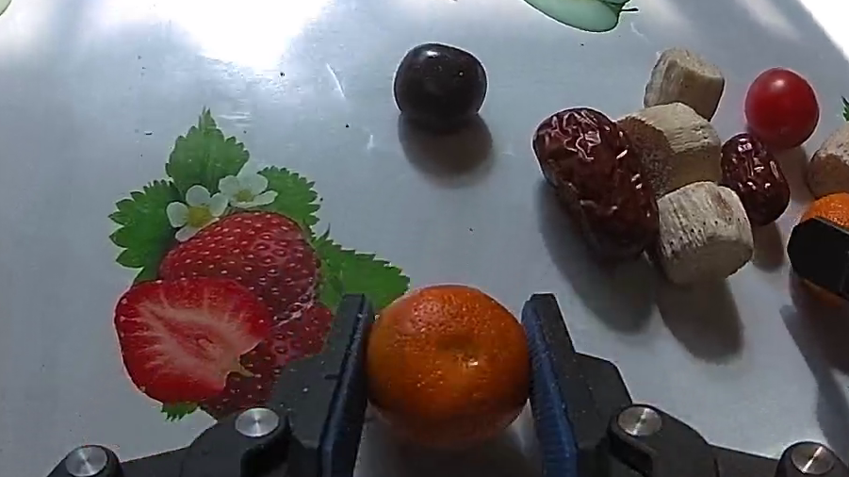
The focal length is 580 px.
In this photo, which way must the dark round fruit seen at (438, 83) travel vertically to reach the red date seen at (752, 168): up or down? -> down
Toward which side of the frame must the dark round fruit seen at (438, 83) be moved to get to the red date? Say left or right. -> right
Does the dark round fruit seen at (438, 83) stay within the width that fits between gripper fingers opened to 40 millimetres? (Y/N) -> Y
